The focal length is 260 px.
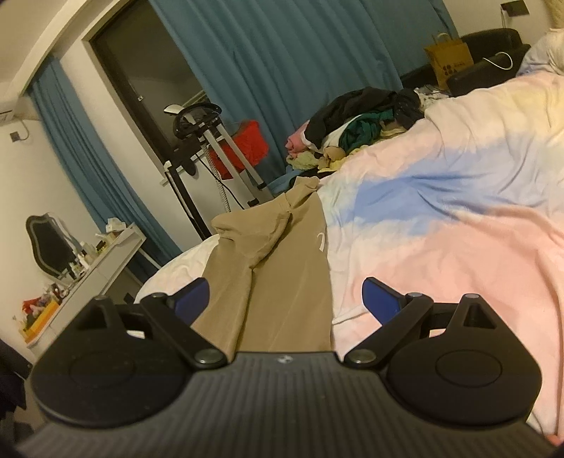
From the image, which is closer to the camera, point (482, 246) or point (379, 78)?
point (482, 246)

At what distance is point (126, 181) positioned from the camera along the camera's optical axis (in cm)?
170.4

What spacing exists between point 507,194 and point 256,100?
1466mm

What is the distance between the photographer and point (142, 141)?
5.427 ft

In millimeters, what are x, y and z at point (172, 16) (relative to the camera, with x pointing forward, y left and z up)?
(1148, 708, 1270)

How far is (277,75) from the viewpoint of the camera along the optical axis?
1406mm

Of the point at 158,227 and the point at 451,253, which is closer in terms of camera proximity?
the point at 451,253

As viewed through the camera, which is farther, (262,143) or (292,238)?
(262,143)

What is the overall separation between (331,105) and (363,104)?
0.152m

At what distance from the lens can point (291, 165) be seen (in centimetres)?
146.7

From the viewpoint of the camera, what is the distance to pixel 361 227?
0.418m

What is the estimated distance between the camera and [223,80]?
1.389 meters

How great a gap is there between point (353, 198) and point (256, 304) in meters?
0.268

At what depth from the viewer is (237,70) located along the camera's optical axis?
1362mm

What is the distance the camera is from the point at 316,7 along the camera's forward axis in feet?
3.938

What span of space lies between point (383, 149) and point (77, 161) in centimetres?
210.2

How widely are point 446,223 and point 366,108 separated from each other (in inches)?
37.91

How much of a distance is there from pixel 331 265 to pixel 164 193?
5.729 feet

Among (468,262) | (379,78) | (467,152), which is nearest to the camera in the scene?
(468,262)

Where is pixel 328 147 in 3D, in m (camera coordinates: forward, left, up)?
(1.188, -0.197, 0.338)

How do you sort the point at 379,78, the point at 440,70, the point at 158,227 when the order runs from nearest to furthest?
the point at 440,70 < the point at 379,78 < the point at 158,227

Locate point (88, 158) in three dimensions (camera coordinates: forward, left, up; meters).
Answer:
(1.508, 1.484, 0.457)

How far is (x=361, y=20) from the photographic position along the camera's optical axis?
3.971ft
